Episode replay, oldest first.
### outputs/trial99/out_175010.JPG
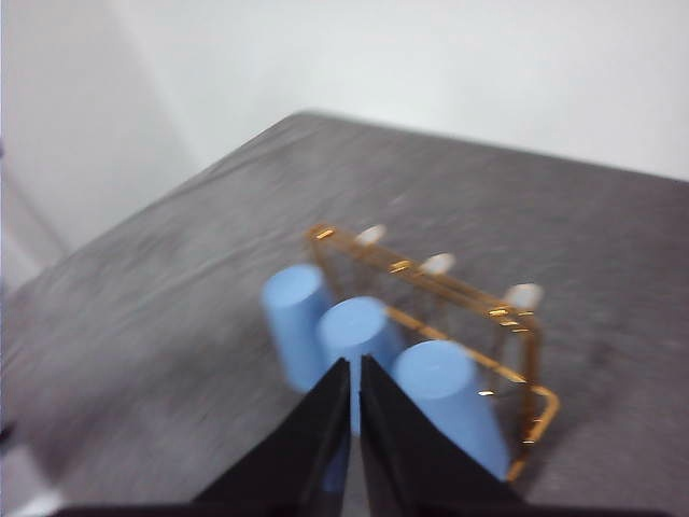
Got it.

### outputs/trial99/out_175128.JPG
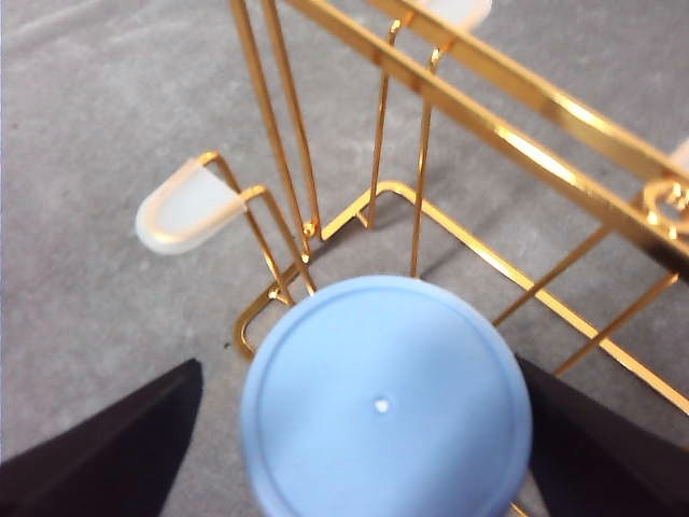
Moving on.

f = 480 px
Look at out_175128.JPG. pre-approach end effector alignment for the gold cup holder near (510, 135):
right by 1.1 in, up by 2.4 in
